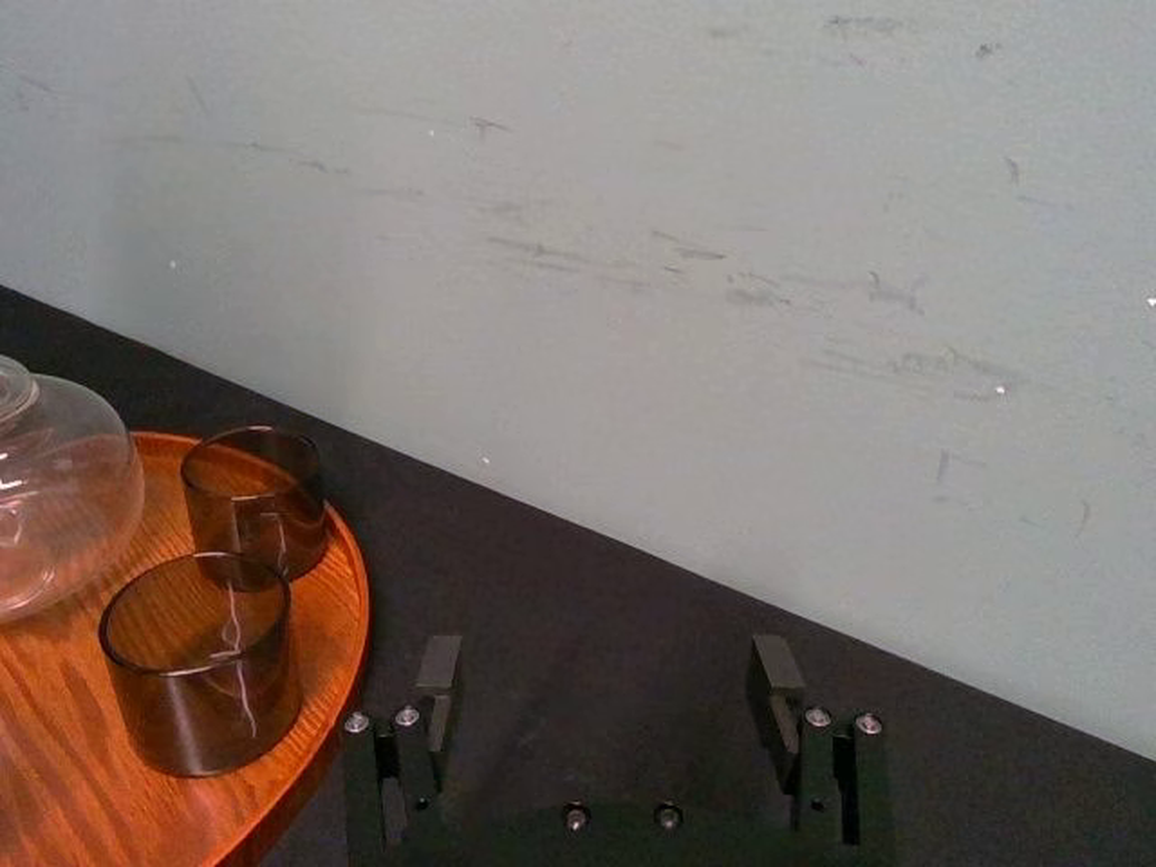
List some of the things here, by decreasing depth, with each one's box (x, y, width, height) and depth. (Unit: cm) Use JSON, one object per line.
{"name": "smoked glass cup", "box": [181, 426, 146, 154], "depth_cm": 38.8}
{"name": "clear glass teapot", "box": [0, 356, 143, 267], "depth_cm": 32.0}
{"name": "smoked glass cup", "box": [99, 553, 203, 224], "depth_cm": 30.9}
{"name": "round wooden tray", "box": [0, 434, 370, 433], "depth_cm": 26.1}

